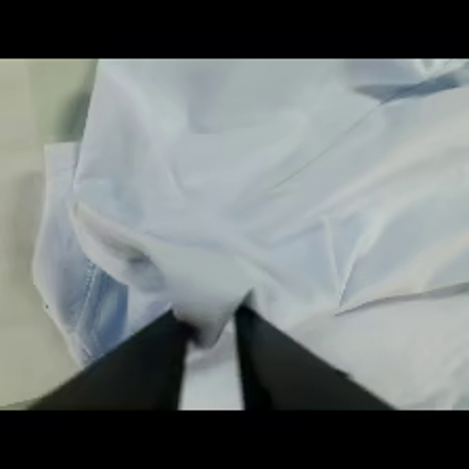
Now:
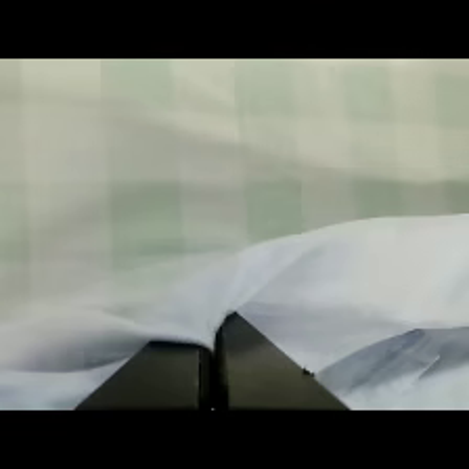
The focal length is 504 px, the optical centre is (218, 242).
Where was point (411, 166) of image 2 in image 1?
out of view
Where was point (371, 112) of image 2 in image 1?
out of view
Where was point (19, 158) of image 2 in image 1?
out of view
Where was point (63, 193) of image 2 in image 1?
out of view
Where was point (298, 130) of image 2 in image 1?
out of view
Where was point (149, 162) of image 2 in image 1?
out of view
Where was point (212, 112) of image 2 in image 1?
out of view
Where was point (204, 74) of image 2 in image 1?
out of view
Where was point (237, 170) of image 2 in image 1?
out of view
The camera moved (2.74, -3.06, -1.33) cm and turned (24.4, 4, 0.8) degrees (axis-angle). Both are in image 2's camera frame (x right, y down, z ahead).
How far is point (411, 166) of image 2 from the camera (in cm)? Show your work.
Same point in image 1: out of view, so can't triangulate
Depth by eye ≈ 32.5 cm
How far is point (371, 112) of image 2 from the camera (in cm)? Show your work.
Same point in image 1: out of view, so can't triangulate
Depth by eye ≈ 31.6 cm
